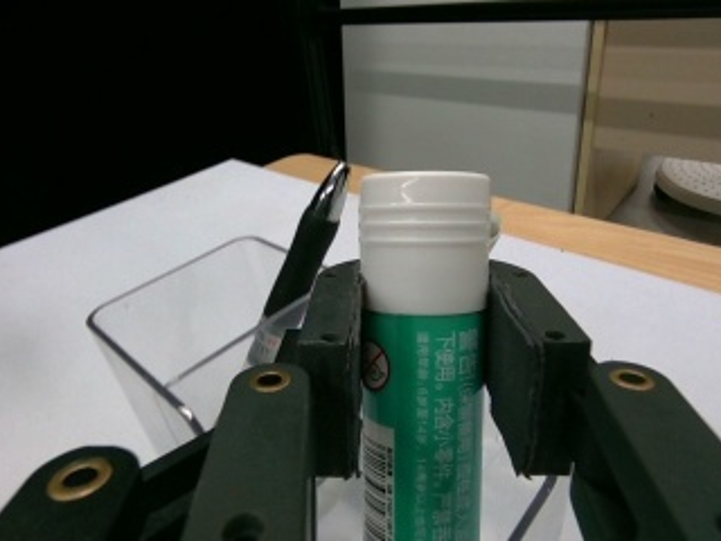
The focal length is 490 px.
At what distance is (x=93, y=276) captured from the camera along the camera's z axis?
1.258ft

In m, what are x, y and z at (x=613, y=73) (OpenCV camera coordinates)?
(0.639, -0.497, 1.202)

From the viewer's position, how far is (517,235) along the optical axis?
0.39 metres

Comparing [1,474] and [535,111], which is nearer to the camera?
[1,474]

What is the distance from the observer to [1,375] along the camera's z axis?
0.29m

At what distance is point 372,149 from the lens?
186.2 cm

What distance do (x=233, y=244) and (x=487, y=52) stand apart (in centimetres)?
142.3

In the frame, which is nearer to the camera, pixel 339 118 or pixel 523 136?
pixel 523 136

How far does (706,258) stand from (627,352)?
15.3 cm

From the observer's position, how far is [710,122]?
110.9cm

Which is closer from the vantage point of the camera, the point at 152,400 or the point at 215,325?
the point at 152,400

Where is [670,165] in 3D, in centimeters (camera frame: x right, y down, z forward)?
(104.4, -35.3, 159.9)

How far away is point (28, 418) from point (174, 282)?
0.17 meters

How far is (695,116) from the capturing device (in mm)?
1124

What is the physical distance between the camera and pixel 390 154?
180.5 centimetres

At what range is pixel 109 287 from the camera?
1.195 feet

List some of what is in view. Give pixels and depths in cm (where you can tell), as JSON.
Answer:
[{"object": "glue stick", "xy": [422, 339]}, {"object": "clear plastic container", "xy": [158, 332]}, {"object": "black pen", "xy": [303, 253], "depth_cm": 14.3}]

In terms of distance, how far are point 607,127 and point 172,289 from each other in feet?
4.52
